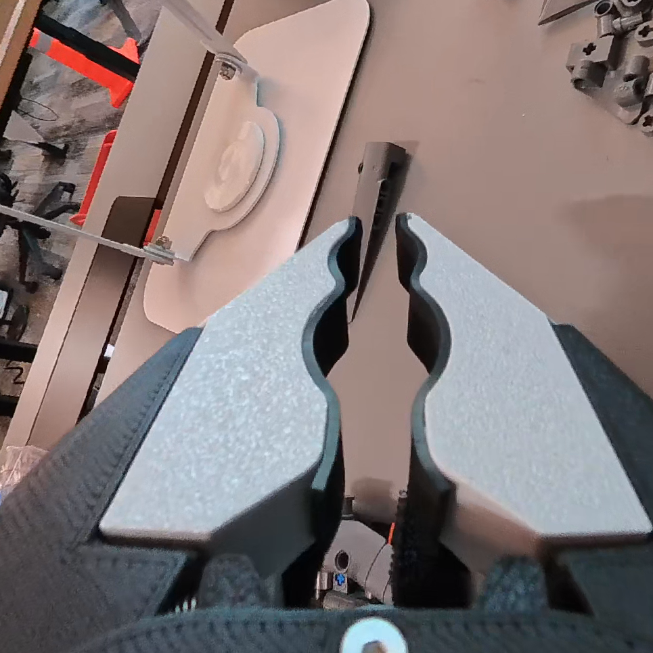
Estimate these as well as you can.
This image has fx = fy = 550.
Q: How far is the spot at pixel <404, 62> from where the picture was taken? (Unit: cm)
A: 26.6 centimetres
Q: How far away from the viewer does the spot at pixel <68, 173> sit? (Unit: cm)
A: 361.9 centimetres
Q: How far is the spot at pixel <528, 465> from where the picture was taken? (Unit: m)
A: 0.070 metres
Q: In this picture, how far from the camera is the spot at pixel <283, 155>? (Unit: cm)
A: 32.3 centimetres
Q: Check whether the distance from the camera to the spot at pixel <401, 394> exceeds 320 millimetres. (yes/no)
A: no
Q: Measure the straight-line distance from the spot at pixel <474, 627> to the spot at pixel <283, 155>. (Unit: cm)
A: 30.3 centimetres
